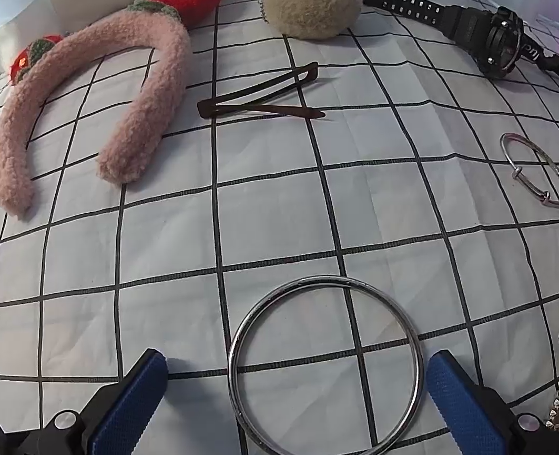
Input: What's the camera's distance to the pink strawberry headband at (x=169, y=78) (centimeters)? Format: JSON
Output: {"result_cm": 14.8}
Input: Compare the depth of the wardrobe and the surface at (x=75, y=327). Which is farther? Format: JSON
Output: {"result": null}
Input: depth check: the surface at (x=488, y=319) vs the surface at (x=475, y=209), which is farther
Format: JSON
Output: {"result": "surface at (x=475, y=209)"}
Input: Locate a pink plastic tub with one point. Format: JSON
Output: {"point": null}
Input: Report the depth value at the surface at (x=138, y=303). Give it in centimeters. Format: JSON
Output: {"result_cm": 11.8}
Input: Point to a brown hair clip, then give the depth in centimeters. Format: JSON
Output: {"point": [260, 98], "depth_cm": 16.1}
